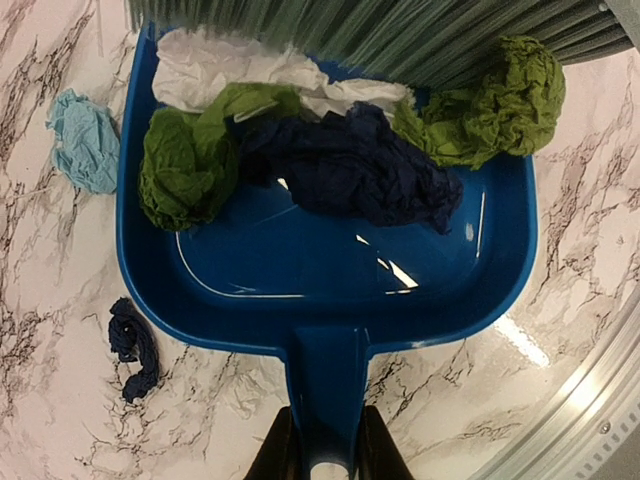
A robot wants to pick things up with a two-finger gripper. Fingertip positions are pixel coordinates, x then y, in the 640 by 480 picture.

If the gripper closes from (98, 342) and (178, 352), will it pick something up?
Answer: Yes

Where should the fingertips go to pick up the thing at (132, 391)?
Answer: [[106, 343], [168, 354]]

